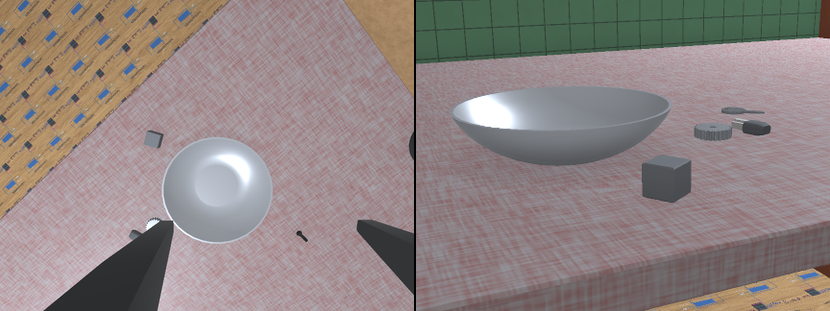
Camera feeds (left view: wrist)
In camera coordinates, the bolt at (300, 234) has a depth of 16.9 inches.
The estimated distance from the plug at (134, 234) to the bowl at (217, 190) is 7.1 inches.
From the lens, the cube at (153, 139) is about 15.4 inches away.
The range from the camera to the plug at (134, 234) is 17.2 inches.
